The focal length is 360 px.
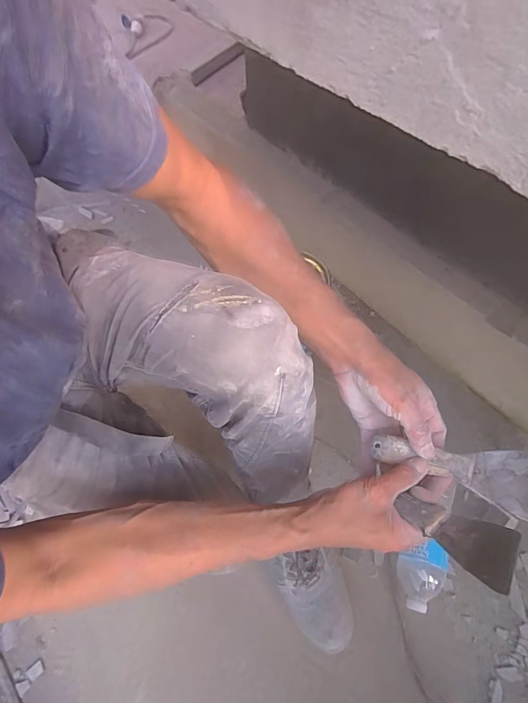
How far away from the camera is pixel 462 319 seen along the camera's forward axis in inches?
28.61

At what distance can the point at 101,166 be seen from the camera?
0.860ft

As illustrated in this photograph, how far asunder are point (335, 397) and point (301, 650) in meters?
0.491

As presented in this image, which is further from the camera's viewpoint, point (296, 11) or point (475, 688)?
point (475, 688)

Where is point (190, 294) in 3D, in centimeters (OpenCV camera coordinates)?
(-6.2, -4.3, 31.0)

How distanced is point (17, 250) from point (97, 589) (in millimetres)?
272

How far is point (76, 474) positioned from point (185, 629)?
38.4 cm

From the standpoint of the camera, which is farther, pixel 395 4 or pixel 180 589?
pixel 180 589

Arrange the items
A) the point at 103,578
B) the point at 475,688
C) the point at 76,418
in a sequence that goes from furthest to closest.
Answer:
the point at 475,688
the point at 76,418
the point at 103,578

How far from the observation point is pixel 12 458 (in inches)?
12.22

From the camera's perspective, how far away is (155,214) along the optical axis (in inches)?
48.64

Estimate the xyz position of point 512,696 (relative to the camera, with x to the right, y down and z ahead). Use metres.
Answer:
(0.400, 0.561, 0.501)

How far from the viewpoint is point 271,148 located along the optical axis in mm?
1047

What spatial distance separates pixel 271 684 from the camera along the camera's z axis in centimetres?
51.1

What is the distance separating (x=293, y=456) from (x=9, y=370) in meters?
0.289

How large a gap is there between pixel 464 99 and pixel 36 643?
88.9cm

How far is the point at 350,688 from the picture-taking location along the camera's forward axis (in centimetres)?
51.0

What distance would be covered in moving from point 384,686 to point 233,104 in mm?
2059

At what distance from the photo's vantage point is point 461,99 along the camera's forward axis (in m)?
0.227

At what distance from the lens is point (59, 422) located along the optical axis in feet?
1.295

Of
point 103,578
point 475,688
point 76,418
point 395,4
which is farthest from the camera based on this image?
point 475,688

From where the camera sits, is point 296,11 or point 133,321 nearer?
point 296,11

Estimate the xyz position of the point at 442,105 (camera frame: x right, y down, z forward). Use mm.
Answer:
(109, -146, 238)
